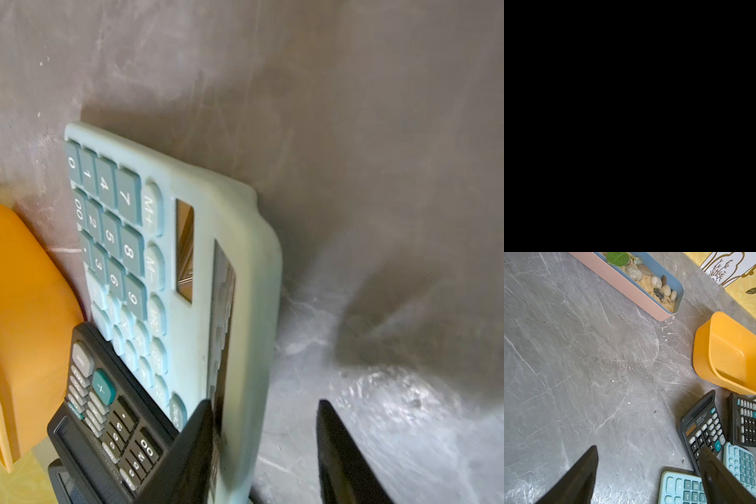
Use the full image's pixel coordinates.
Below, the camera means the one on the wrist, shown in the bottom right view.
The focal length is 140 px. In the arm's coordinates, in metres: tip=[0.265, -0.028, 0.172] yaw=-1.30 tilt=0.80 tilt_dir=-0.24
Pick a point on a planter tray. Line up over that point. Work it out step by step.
Planter tray: pixel (640, 295)
Spot straight below the gripper: (602, 425)
Offset right in the image ≈ 0.053 m
Offset up in the image ≈ 0.233 m
Image right, in the arm's axes = (cos(yaw), sin(yaw)) = (cos(-1.30), sin(-1.30)) = (0.267, -0.964)
Image up, in the arm's axes = (-sin(yaw), cos(yaw)) = (0.964, 0.267)
Move = offset right × image right + offset up × image up = 0.053 × (0.267, -0.964) + 0.233 × (0.964, 0.267) = (0.239, 0.011) m
Goal = tip + move = (0.265, -0.028) + (0.239, 0.011) = (0.504, -0.017) m
Distance to move = √(0.239² + 0.011²) = 0.239 m
Lined up already (within 0.02 m)? 0.239 ≥ 0.02, so no
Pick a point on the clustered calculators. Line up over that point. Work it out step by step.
Clustered calculators: pixel (703, 426)
Spot straight below the gripper: (602, 425)
Offset right in the image ≈ 0.211 m
Offset up in the image ≈ -0.012 m
Image right, in the arm's axes = (cos(yaw), sin(yaw)) = (cos(-1.30), sin(-1.30)) = (0.267, -0.964)
Image up, in the arm's axes = (-sin(yaw), cos(yaw)) = (0.964, 0.267)
Move = offset right × image right + offset up × image up = 0.211 × (0.267, -0.964) + (-0.012) × (0.964, 0.267) = (0.045, -0.207) m
Goal = tip + move = (0.265, -0.028) + (0.045, -0.207) = (0.310, -0.235) m
Distance to move = √(0.045² + (-0.207)²) = 0.212 m
Lined up already (within 0.02 m)? 0.212 ≥ 0.02, so no
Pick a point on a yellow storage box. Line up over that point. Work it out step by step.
Yellow storage box: pixel (705, 356)
Spot straight below the gripper: (602, 425)
Offset right in the image ≈ 0.208 m
Offset up in the image ≈ 0.131 m
Image right, in the arm's axes = (cos(yaw), sin(yaw)) = (cos(-1.30), sin(-1.30)) = (0.267, -0.964)
Image up, in the arm's axes = (-sin(yaw), cos(yaw)) = (0.964, 0.267)
Move = offset right × image right + offset up × image up = 0.208 × (0.267, -0.964) + 0.131 × (0.964, 0.267) = (0.182, -0.166) m
Goal = tip + move = (0.265, -0.028) + (0.182, -0.166) = (0.447, -0.194) m
Distance to move = √(0.182² + (-0.166)²) = 0.246 m
Lined up already (within 0.02 m)? 0.246 ≥ 0.02, so no
